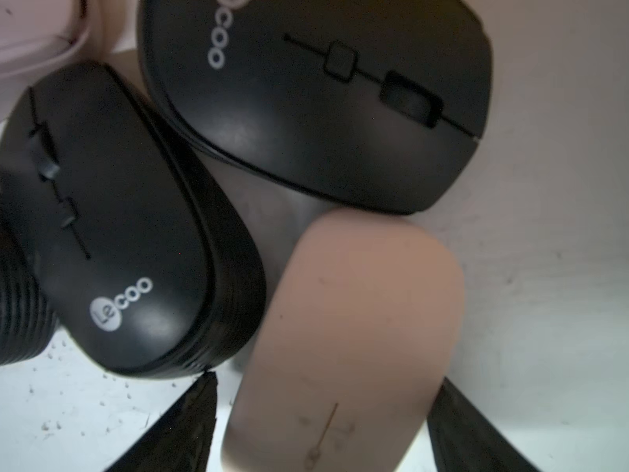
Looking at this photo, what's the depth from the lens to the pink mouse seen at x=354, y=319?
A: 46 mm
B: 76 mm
B
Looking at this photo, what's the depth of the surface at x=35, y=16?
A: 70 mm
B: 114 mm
A
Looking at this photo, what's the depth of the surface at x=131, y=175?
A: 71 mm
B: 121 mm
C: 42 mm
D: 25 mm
A
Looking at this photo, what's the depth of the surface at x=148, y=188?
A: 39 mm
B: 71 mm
B
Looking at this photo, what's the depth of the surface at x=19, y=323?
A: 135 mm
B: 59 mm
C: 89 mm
C
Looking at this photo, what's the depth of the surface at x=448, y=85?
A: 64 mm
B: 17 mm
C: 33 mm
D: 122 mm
A
